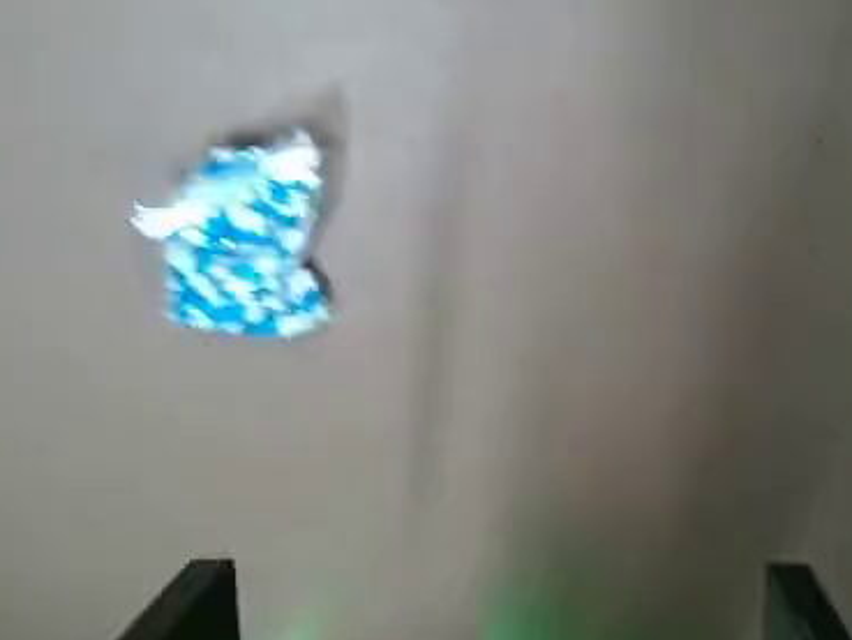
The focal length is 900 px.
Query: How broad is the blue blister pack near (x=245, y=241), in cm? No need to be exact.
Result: 9 cm, roughly.
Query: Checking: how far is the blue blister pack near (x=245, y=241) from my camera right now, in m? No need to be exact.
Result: 0.45 m from the camera.
